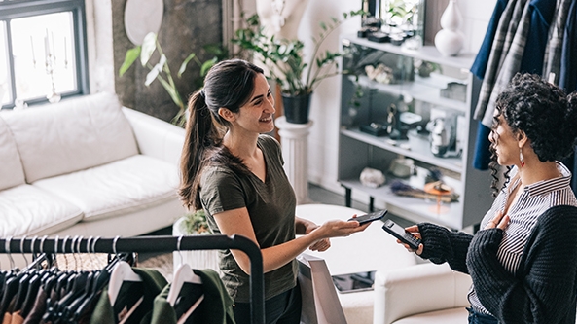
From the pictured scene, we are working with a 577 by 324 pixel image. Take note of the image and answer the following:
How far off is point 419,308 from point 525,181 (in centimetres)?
107

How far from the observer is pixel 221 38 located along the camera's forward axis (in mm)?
5688

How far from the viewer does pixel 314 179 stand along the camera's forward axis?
553cm

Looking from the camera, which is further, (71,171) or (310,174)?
(310,174)

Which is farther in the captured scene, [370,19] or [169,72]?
[169,72]

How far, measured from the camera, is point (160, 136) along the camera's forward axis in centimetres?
479

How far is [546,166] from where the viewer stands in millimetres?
2020

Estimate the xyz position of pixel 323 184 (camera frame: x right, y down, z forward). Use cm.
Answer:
(24, 15, 548)

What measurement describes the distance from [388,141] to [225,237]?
3182mm

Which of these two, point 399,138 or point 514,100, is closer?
point 514,100

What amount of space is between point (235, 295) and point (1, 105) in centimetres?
285

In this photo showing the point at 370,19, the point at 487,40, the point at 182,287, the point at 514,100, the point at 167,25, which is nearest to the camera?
the point at 182,287

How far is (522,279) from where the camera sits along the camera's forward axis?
79.2 inches

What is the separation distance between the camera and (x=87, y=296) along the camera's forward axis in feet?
5.10

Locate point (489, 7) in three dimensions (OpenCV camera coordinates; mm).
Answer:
(1058, -812, 4237)

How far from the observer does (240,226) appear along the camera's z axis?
2.13m

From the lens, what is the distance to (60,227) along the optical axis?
4102mm

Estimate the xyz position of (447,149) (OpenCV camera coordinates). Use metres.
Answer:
(0.86, -0.07, 4.39)

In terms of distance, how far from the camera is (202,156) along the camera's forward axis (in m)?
2.27

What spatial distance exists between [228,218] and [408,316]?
113cm

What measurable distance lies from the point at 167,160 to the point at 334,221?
8.89 ft

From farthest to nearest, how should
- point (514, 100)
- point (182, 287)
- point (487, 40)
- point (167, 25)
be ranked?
point (167, 25) > point (487, 40) > point (514, 100) > point (182, 287)

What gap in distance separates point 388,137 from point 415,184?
316mm
